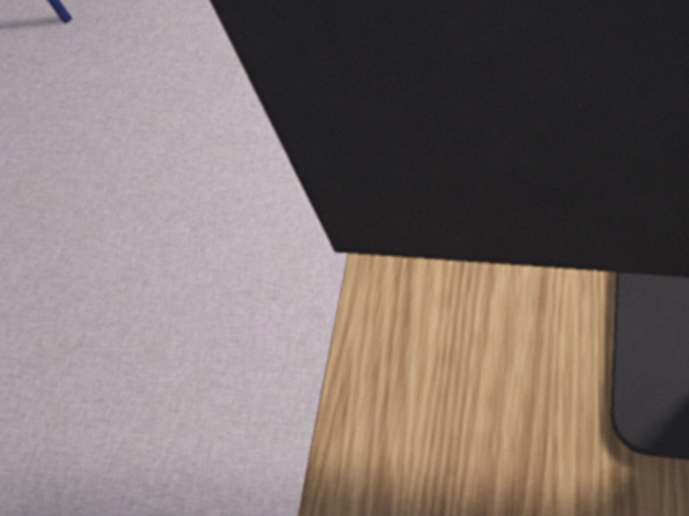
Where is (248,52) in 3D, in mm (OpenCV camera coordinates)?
(-46, -98, 393)

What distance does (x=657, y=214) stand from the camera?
1.440 feet

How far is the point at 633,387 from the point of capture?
1.875 feet

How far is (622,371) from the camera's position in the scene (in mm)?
579

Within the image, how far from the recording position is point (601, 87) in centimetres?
35.9

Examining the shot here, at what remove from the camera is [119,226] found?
6.134 feet

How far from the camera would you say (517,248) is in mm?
505

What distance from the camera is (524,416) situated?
59.1 centimetres

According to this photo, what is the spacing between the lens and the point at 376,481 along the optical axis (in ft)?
1.956

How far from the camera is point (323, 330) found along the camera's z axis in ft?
5.343
